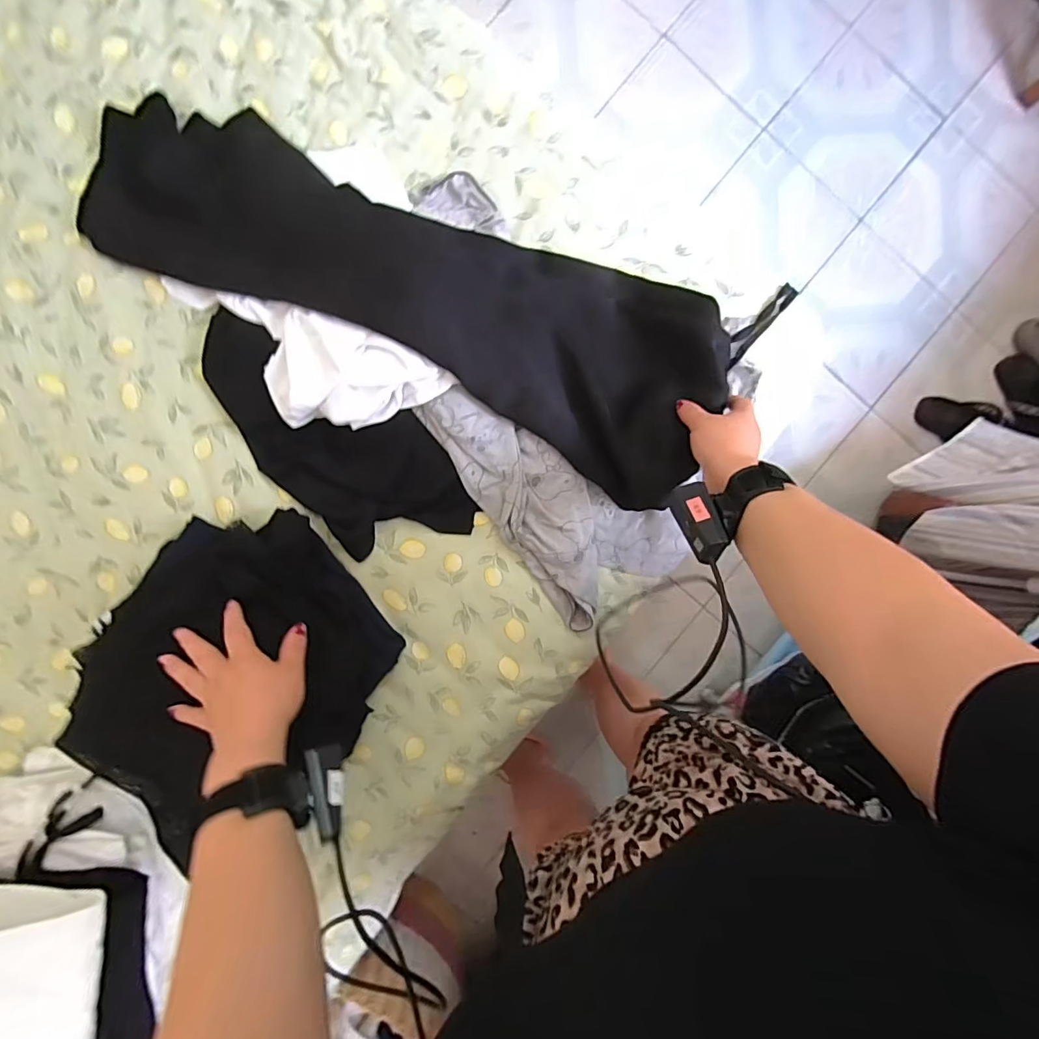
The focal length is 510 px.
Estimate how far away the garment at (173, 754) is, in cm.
52.3
